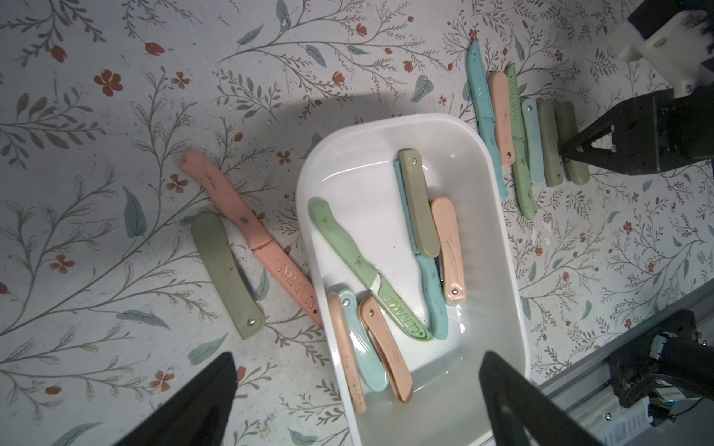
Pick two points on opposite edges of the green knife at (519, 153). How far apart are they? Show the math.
True size ≈ 17.1 cm
Edges: (506, 66), (529, 218)
Size in the image = sqrt((529 - 506)^2 + (218 - 66)^2) = 154 px
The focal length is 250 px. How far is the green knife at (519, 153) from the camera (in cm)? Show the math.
Depth = focal length * true size / size in the image = 250 * 17.1 / 154 = 27.8 cm
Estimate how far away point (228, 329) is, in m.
0.203
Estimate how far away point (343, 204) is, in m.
0.232
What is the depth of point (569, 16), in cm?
33.2
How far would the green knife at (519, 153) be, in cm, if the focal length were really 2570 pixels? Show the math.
Depth = focal length * true size / size in the image = 2570 * 17.1 / 154 = 285.4 cm
